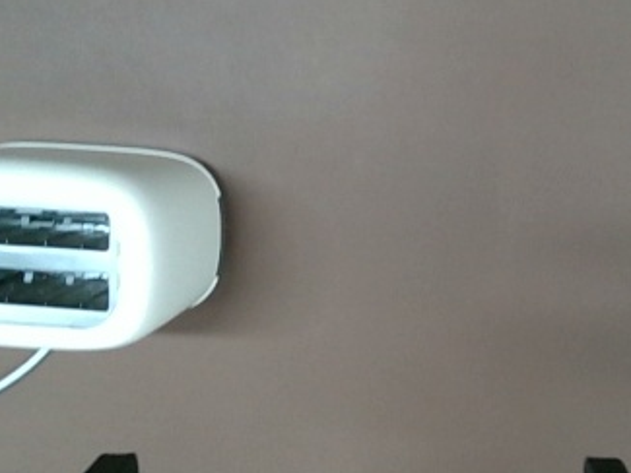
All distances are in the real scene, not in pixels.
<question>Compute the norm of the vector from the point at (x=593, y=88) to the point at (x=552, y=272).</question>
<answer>approx 16 cm</answer>
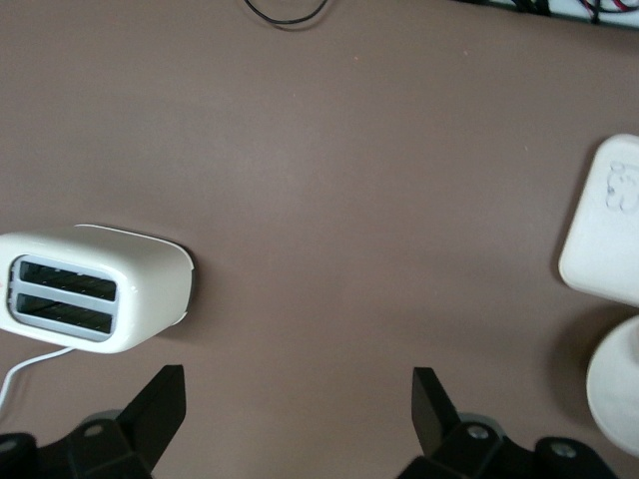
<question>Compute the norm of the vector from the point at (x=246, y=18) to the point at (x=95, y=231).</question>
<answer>approx 39 cm</answer>
